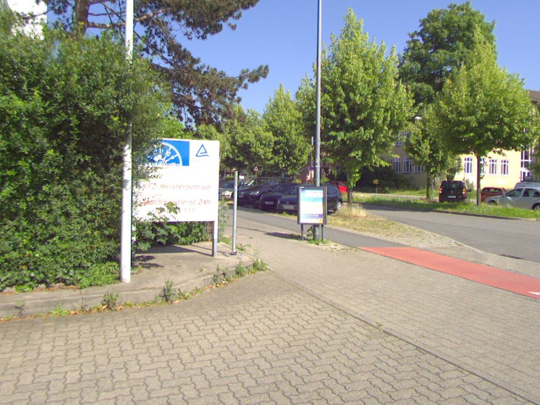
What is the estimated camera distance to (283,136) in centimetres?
4029

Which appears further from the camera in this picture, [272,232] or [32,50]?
[272,232]

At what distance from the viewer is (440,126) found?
76.7ft

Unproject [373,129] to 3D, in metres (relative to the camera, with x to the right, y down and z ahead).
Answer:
(4.04, -2.77, 17.38)

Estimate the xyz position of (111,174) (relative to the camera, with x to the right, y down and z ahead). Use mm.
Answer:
(-1936, -329, 5232)

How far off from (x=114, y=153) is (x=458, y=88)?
2059cm

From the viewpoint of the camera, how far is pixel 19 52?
4.36 meters

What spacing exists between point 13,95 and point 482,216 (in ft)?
66.2

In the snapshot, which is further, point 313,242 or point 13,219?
point 313,242

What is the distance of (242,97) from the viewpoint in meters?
15.1

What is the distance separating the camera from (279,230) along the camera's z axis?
42.3 feet

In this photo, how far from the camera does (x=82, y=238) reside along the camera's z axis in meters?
5.27

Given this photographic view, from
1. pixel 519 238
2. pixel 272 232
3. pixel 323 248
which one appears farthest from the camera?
pixel 519 238

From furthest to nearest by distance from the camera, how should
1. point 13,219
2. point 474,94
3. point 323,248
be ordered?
point 474,94 → point 323,248 → point 13,219

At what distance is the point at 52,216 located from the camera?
504cm

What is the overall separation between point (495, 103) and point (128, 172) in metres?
20.4

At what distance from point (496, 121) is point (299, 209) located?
1470 centimetres

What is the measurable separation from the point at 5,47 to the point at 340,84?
565 inches

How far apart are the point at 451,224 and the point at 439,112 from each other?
26.4ft

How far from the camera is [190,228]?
8705 mm

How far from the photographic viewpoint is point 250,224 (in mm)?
14241

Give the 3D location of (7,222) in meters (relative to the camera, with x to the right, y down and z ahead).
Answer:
(-3.01, 0.22, 4.87)
